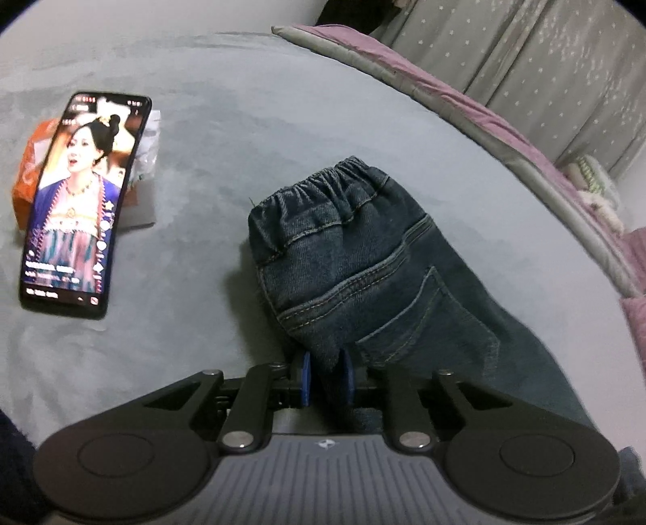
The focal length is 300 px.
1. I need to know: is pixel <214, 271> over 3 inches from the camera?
Yes
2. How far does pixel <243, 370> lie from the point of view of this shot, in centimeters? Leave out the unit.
16.5
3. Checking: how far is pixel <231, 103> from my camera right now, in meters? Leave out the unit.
0.362
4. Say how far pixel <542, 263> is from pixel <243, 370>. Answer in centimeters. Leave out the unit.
53.0
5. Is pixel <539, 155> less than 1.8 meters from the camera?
Yes
